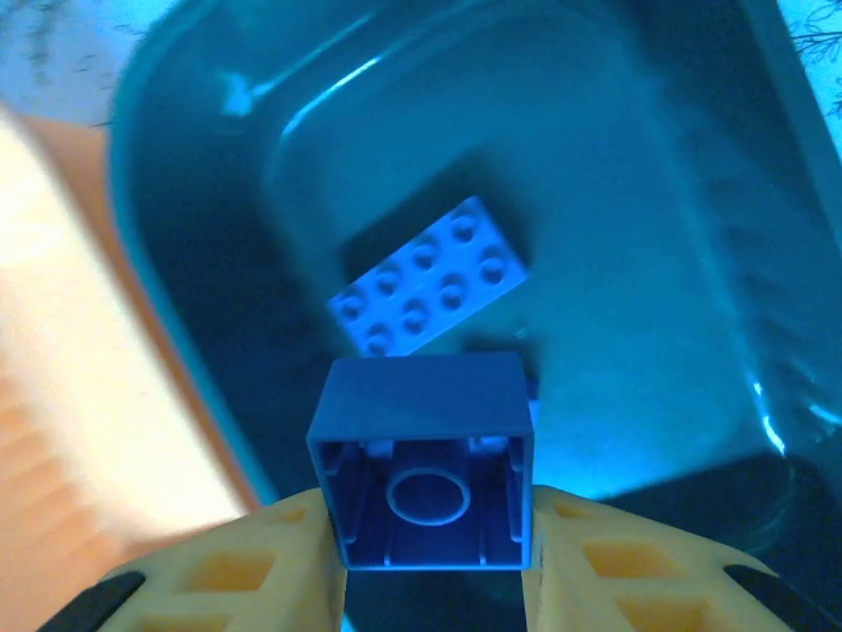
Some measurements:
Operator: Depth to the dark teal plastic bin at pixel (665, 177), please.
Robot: Close to 16.7 cm.
